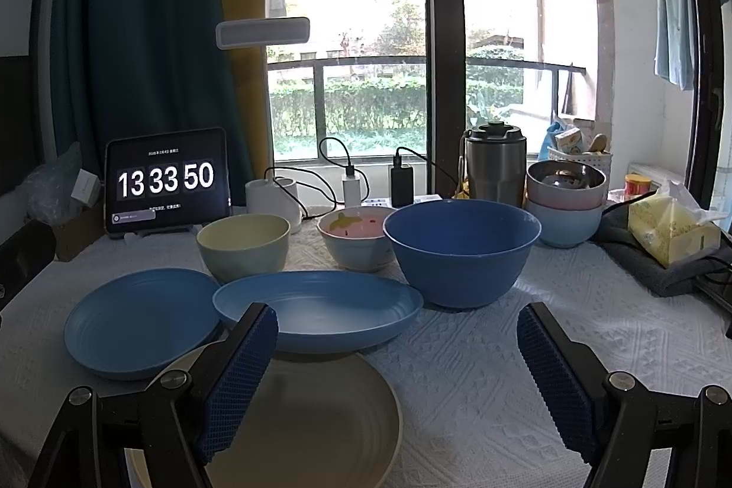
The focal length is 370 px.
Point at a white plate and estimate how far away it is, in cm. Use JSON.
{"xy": [318, 440], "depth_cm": 21.0}
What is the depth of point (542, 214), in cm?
46.9
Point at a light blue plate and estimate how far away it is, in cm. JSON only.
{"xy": [328, 311], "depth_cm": 36.8}
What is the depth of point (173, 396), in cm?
6.4
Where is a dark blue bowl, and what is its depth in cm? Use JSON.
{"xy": [452, 261], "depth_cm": 30.7}
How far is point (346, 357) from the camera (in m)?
0.271
